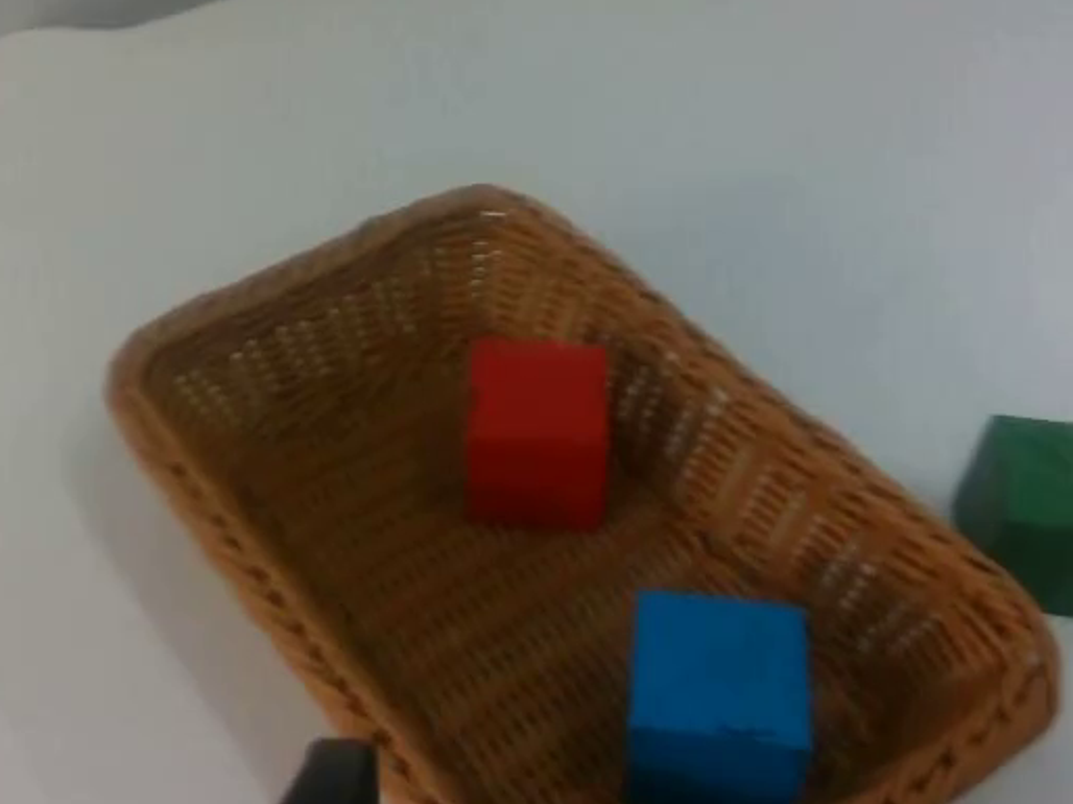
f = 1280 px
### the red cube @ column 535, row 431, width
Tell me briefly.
Best guess: 5.0 centimeters.

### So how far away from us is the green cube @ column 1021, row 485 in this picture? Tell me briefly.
Somewhere near 44.0 centimeters.

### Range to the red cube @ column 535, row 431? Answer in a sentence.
It's about 44.4 centimeters away.

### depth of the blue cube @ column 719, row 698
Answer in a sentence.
It's roughly 37.4 centimeters from the lens.

